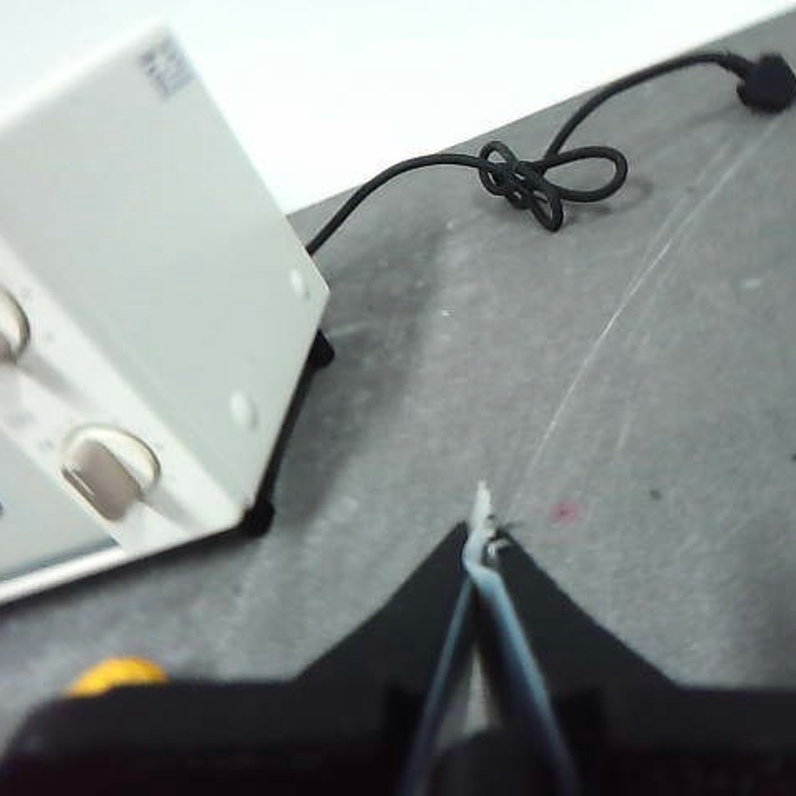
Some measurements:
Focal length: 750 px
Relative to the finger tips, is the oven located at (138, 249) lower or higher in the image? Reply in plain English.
The oven located at (138, 249) is higher in the image.
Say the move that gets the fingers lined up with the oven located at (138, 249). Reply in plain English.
139 millimeters to the left and 17 millimeters up to line up with the oven.
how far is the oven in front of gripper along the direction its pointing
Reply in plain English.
It's 192 millimeters.
